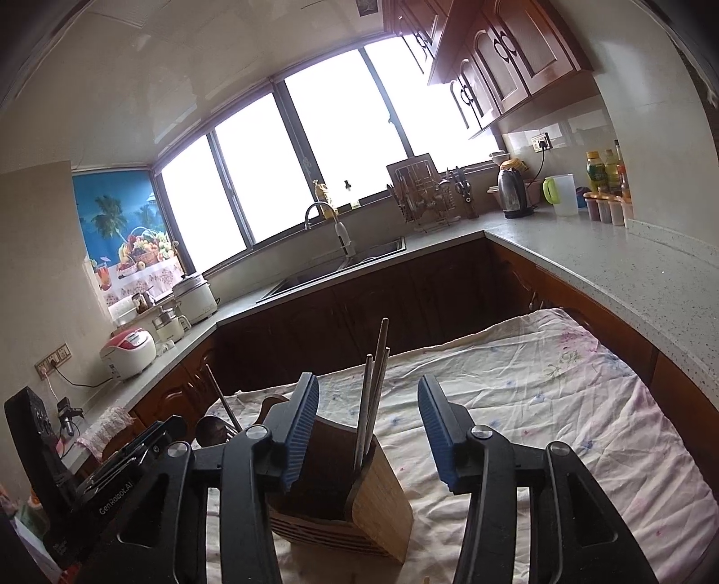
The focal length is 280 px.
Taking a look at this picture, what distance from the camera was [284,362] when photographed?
141.5 centimetres

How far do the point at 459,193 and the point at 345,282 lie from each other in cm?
79.8

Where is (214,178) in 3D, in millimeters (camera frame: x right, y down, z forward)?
(-1206, -1035, 1793)

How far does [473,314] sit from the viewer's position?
3.906 feet

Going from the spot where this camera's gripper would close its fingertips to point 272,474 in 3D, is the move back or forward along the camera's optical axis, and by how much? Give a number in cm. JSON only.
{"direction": "back", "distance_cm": 6.9}

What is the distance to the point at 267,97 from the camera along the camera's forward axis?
5.037 feet

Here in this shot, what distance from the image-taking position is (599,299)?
0.36 metres

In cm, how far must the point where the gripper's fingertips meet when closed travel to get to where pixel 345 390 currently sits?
36.9

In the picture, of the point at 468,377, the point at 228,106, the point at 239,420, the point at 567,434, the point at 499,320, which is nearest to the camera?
the point at 567,434

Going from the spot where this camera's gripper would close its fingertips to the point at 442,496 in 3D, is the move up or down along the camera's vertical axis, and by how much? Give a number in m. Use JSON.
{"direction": "down", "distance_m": 0.166}

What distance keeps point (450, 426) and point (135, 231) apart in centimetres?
239.1

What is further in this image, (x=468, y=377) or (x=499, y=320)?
(x=499, y=320)

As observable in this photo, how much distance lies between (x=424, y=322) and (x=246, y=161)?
1734 mm

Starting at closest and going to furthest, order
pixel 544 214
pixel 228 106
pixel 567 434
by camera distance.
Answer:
pixel 567 434 < pixel 544 214 < pixel 228 106

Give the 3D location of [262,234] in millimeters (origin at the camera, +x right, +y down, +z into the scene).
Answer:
(-787, -565, 1960)

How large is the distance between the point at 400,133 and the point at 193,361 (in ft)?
6.00

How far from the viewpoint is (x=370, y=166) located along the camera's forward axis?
168.0 cm

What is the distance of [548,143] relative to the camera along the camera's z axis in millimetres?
982

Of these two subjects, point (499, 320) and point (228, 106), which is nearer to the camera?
point (499, 320)

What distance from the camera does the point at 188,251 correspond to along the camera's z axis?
2043mm

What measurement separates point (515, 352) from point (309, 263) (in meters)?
1.57

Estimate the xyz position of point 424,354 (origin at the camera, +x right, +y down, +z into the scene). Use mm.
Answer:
(107, 82, 485)

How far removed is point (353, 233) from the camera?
5.436 feet

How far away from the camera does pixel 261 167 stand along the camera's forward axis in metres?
1.76

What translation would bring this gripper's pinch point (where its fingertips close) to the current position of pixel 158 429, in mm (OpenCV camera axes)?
(-155, 54, 19)

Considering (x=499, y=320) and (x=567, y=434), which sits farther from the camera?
(x=499, y=320)

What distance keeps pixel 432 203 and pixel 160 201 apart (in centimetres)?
224.5
